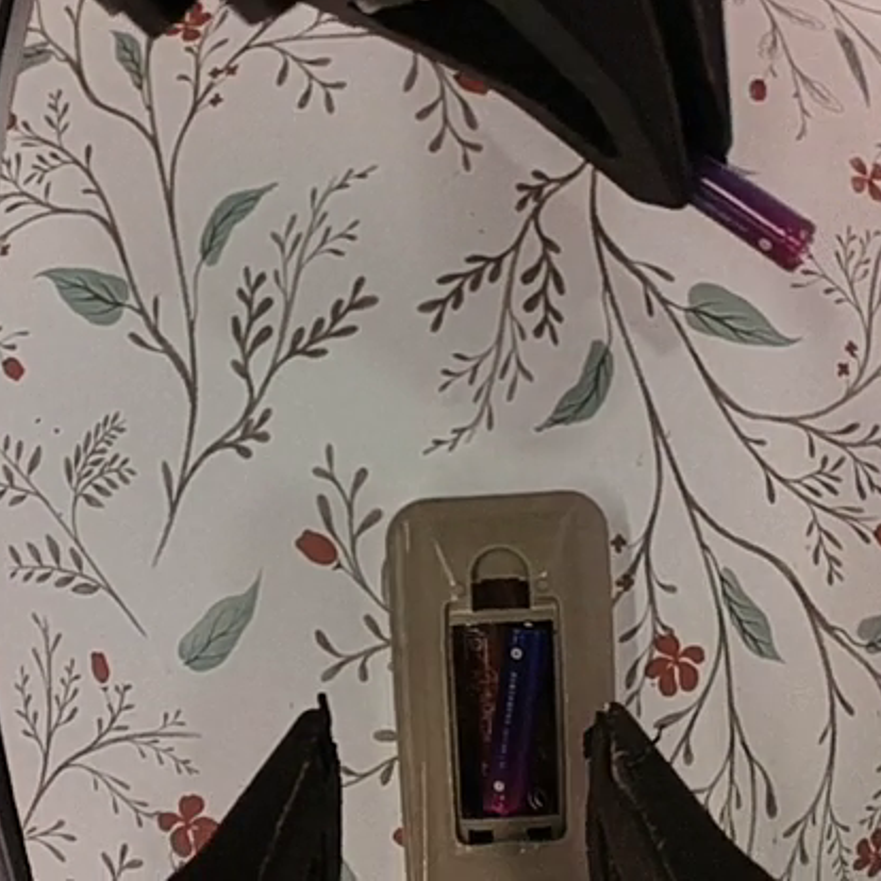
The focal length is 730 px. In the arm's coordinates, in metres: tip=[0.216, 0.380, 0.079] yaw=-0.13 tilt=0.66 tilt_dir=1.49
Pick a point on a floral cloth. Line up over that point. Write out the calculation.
Floral cloth: pixel (305, 290)
Spot straight below the gripper: (470, 669)
Error right in the picture: about -0.040 m
Error up in the picture: about 0.091 m
Picture right, in the arm's axes = (cos(yaw), sin(yaw)) = (cos(-0.13), sin(-0.13)) = (0.992, -0.130)
Picture up, in the arm's axes = (-sin(yaw), cos(yaw)) = (0.130, 0.992)
Move = error right * picture right + error up * picture up = -0.040 * (0.992, -0.130) + 0.091 * (0.130, 0.992) = (-0.028, 0.095) m
Target = tip + move = (0.216, 0.380) + (-0.028, 0.095) = (0.188, 0.475) m
Length of the move = sqrt((-0.028)^2 + 0.095^2) = 0.099 m
Lined up before the move (within 0.02 m)? 0.099 >= 0.02, so no
